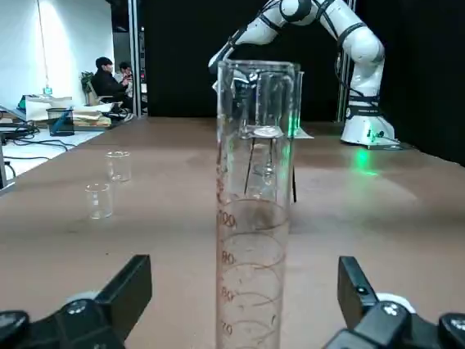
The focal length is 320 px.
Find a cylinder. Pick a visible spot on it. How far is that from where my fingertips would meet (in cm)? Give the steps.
Where the fingertips would meet: at (246, 260), depth ≈ 15.6 cm
Cylinder: at (259, 91), depth ≈ 11.4 cm
Forward = object depth - fingertip depth = 11.4 - 15.6 = -4.2 cm
Right of the fingertips ≈ 0.7 cm
Down from the fingertips ≈ -7.4 cm
Distance = √(forward² + right² + down²) = √((-4.2)² + 0.7² + (-7.4)²) = 8.5 cm
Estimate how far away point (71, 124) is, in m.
1.25
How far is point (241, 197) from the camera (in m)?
0.12
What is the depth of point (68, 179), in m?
0.69
